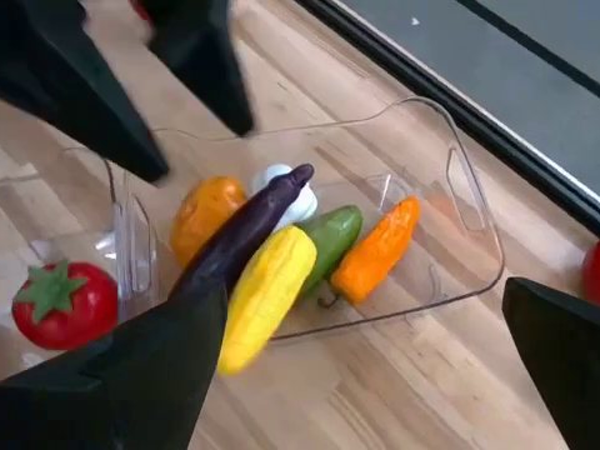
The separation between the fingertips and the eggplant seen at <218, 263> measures 21 centimeters.
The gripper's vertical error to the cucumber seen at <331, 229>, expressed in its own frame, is 7 centimeters down.
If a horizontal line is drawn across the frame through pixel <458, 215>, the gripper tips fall below it.
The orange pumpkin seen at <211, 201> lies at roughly 33 centimeters from the camera.
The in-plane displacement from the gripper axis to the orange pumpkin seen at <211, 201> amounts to 11 centimeters left and 4 centimeters down.
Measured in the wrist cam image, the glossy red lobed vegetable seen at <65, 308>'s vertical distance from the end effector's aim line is 10 centimeters down.
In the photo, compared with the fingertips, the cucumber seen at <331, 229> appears higher.
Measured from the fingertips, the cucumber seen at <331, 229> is 25 centimeters away.
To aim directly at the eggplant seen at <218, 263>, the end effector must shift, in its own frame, down.
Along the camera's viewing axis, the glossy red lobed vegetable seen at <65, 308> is 29 centimeters out.
